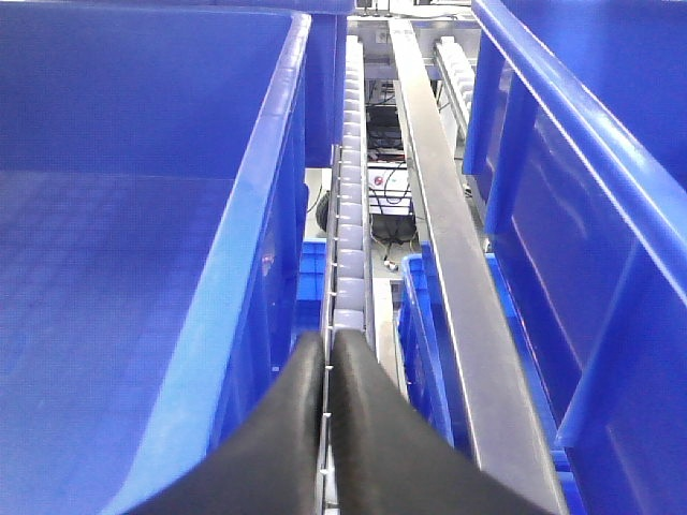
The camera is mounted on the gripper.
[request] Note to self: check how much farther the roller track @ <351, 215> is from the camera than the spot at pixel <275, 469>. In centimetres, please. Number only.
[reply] 43.6
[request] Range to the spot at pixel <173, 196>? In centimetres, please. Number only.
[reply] 48.4
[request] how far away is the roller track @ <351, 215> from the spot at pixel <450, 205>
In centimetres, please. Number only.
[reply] 10.9
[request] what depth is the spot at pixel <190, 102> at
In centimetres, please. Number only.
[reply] 46.6
